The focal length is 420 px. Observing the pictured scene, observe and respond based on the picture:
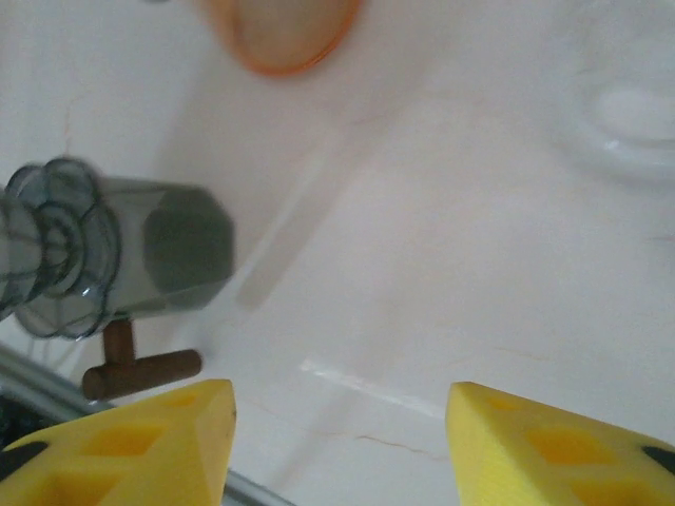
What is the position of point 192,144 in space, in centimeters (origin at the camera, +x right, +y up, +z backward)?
(-10.4, 7.9, -30.1)

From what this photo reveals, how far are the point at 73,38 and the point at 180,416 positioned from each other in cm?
40.0

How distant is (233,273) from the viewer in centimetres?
28.9

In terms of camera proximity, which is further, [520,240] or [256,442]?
[256,442]

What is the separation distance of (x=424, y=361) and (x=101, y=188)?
196 millimetres

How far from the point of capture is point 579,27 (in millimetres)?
202

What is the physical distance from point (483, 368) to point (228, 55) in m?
0.260

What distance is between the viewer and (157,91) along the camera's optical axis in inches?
12.33

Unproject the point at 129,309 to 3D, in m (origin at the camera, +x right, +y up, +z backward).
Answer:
(-0.113, -0.031, -0.225)

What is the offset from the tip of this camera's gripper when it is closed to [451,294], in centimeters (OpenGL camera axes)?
(6.3, 1.0, -13.7)

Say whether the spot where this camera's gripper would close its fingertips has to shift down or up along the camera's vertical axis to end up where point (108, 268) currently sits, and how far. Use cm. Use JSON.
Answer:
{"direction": "up", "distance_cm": 2.6}

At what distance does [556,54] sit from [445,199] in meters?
0.090

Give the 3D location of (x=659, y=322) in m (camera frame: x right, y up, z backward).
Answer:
(0.152, -0.032, -0.193)

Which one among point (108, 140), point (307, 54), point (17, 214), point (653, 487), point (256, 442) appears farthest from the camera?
point (108, 140)

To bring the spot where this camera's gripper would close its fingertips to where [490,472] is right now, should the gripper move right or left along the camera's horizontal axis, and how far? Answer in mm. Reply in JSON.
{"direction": "right", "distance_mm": 25}

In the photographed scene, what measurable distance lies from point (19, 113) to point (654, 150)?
0.489 metres

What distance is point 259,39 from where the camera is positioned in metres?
0.271

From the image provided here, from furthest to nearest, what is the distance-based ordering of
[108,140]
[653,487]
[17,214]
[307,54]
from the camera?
[108,140]
[307,54]
[17,214]
[653,487]

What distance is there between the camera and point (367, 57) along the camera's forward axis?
0.246 m

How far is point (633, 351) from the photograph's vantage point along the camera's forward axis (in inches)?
7.76

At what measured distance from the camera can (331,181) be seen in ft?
0.846

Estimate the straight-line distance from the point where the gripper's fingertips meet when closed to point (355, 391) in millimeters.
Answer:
170

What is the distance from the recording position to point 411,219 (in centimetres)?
23.8

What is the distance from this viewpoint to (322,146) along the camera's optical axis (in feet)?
0.851

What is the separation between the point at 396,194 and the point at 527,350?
0.111m

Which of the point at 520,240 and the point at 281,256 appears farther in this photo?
the point at 281,256

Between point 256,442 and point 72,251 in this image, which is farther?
point 256,442
